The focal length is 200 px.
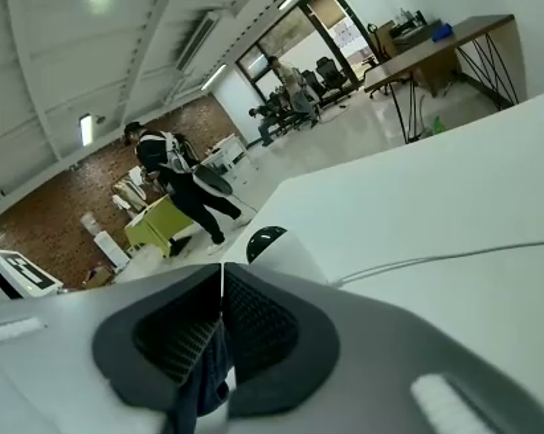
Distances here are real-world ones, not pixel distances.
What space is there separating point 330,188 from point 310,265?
258mm

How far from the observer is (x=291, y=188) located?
56.1cm

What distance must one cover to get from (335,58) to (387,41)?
184.0 centimetres

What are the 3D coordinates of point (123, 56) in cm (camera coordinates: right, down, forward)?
(-212.4, -231.1, 178.8)

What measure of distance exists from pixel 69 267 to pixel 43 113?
121.60 inches

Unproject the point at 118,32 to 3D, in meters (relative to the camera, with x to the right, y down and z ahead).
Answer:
(-1.842, -2.247, 1.317)

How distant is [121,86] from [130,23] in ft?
4.980

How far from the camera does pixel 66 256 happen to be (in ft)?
9.171

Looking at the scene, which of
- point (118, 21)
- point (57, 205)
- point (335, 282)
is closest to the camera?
point (335, 282)

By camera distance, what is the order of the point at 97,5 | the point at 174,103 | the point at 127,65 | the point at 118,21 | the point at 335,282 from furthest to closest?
1. the point at 174,103
2. the point at 127,65
3. the point at 118,21
4. the point at 97,5
5. the point at 335,282

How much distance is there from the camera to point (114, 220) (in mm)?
3517

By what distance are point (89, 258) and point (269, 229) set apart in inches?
186.24

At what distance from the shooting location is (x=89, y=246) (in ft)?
10.272

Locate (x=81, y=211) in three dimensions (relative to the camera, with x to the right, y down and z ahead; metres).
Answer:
(-3.858, 0.104, 3.023)

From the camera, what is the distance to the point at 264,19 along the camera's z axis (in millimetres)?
3289

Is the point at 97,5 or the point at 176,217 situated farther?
the point at 176,217

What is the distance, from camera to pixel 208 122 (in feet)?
15.155

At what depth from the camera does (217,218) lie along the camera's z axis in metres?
2.934

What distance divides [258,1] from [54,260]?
267.80 inches

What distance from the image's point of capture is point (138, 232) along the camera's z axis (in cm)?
232.4

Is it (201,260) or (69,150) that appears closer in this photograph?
(201,260)

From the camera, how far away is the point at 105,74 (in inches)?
72.67

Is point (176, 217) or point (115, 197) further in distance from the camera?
point (115, 197)
